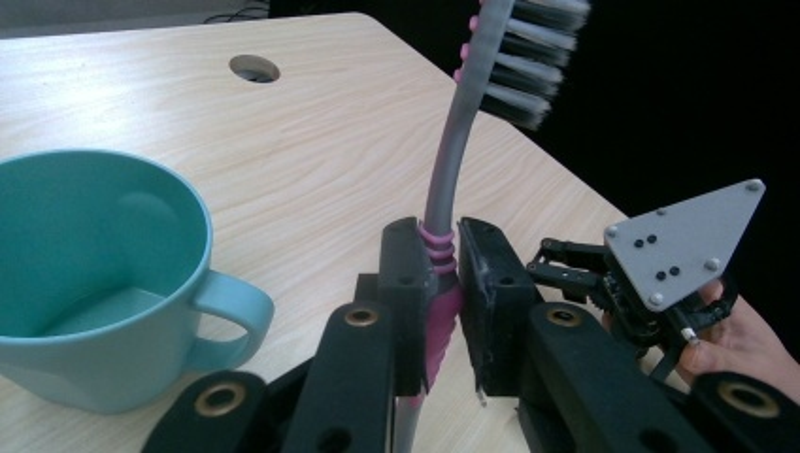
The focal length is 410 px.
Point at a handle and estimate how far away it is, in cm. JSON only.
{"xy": [229, 297], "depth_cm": 16.0}
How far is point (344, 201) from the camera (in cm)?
34.1
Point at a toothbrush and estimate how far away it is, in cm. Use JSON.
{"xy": [516, 53], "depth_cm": 8.1}
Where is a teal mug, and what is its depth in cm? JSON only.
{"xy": [112, 285], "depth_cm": 22.2}
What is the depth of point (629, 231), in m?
0.23
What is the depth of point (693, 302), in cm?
23.2
